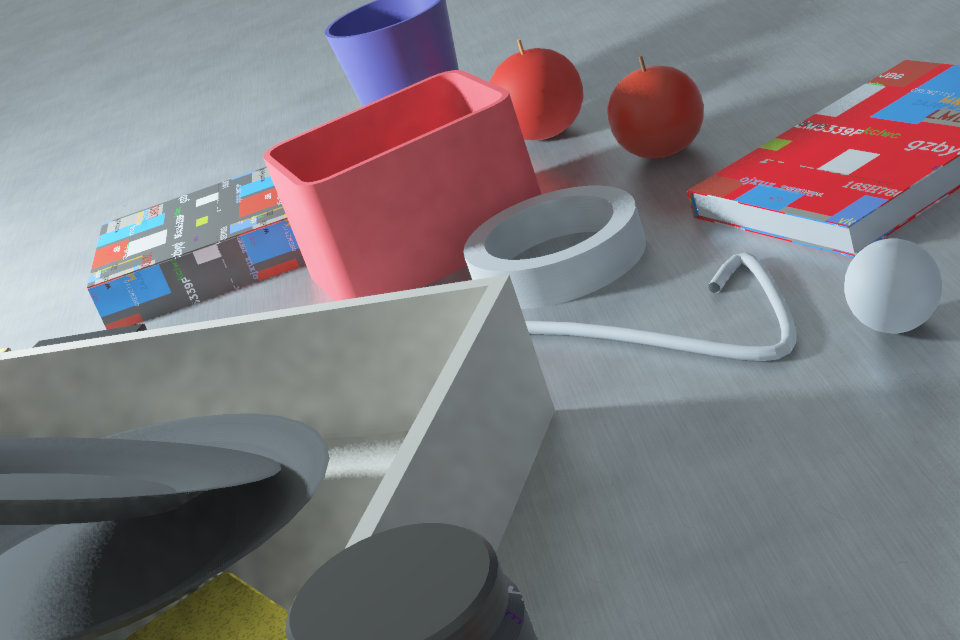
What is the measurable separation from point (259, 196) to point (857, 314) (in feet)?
1.56

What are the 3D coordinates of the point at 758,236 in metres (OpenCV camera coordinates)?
(0.151, -0.045, 0.835)

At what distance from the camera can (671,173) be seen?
3.110 feet

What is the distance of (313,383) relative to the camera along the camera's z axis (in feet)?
2.49

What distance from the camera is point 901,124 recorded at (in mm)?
862

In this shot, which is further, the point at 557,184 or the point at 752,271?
the point at 557,184

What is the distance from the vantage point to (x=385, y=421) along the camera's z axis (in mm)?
760

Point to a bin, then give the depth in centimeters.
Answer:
(403, 188), 88.9 centimeters

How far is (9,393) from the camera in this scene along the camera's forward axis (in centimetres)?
81.9

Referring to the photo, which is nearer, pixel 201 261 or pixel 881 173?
pixel 881 173

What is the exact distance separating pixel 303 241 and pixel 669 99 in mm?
239

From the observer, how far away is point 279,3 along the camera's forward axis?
5.606 feet

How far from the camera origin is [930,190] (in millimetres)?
802

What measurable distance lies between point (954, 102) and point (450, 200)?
290 millimetres

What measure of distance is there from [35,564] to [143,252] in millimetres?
363

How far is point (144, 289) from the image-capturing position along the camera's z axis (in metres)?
0.99

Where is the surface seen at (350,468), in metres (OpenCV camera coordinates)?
(-0.062, 0.071, 0.744)

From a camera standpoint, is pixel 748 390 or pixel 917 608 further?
pixel 748 390
